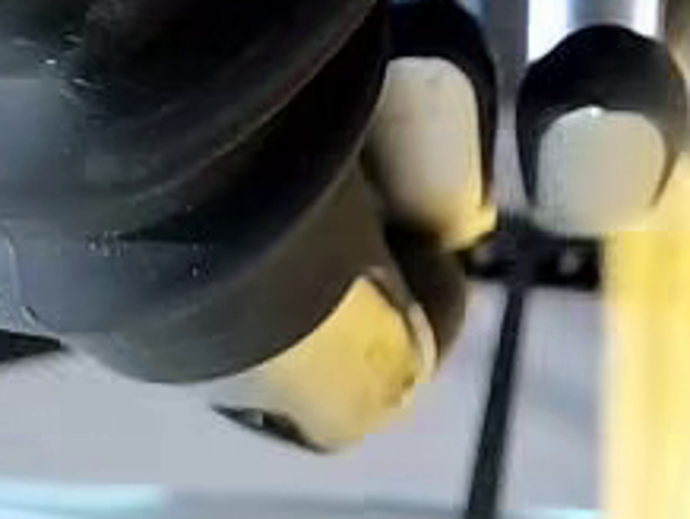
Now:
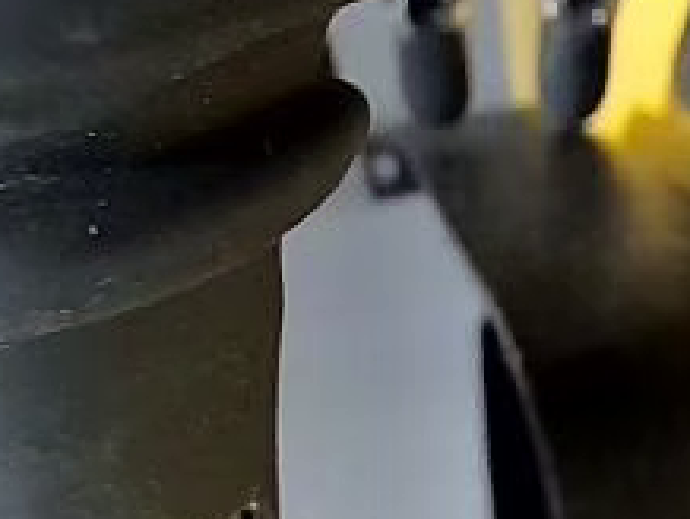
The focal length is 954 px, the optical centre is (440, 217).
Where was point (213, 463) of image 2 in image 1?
on the gripper
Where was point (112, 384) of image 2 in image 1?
on the gripper
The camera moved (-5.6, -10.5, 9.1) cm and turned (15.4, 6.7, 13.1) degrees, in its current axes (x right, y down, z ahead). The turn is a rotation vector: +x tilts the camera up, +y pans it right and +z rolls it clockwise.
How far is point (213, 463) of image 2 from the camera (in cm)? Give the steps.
Same point in image 1: it moves with the camera, so can't triangulate
Depth ≈ 7.5 cm
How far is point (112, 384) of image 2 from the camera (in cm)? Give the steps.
Same point in image 1: it moves with the camera, so can't triangulate
Depth ≈ 6.5 cm
